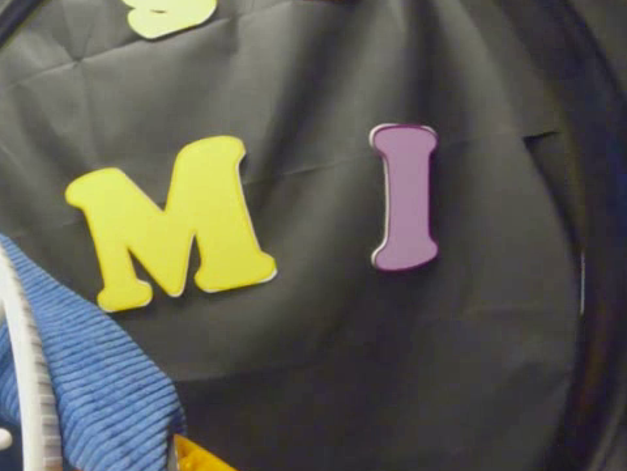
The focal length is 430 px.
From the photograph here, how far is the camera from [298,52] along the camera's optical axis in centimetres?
73.5

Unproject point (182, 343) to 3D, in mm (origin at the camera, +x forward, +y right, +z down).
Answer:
(724, -236, 227)

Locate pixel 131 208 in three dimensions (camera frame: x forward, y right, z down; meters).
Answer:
(0.713, -0.328, -0.060)

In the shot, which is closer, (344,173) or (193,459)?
(193,459)

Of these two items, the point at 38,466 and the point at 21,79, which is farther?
the point at 21,79

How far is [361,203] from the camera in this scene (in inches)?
29.57

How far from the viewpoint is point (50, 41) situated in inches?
27.81

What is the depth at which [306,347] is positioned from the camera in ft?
2.47

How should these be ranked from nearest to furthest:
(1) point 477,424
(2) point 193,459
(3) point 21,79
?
(2) point 193,459 < (3) point 21,79 < (1) point 477,424

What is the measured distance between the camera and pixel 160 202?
2.367ft

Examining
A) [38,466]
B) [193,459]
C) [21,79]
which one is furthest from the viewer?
[21,79]

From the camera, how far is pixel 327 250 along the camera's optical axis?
74.8 cm

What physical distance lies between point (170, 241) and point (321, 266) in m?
0.28

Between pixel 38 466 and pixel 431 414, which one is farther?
pixel 431 414

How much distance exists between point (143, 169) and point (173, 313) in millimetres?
310

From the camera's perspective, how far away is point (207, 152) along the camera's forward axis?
0.73 meters

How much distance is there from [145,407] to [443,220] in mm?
725

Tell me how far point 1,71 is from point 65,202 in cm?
41.5

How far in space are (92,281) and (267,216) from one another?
14.24 inches

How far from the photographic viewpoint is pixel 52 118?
70.8 cm

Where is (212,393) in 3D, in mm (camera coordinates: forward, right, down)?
(735, -178, 341)

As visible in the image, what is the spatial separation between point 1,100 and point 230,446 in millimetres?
992

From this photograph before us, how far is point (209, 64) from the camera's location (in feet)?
2.40
